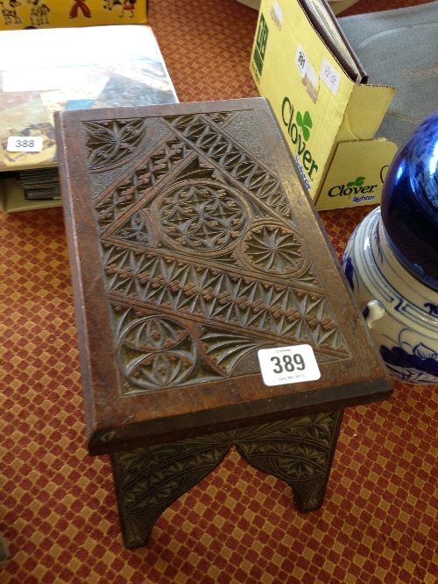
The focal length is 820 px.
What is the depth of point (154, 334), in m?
0.63
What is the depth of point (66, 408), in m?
0.84
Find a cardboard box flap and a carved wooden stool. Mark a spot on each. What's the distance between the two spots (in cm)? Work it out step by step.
Cardboard box flap: pixel (368, 106), depth ≈ 87.7 cm
Carved wooden stool: pixel (203, 302), depth ≈ 64.7 cm
Offset in the image plane ≈ 26.7 cm
Depth offset = 87.7 − 64.7 = 23.0 cm
Total distance = √(offset in the image plane² + depth offset²) = √(26.7² + 23.0²) = 35.2 cm
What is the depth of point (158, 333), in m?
0.63
